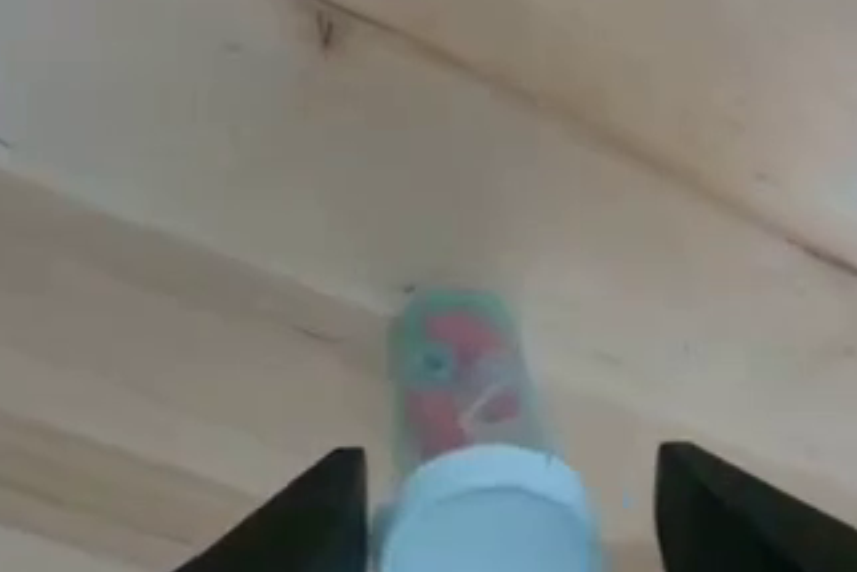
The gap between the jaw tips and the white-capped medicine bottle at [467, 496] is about 0.7 inches.
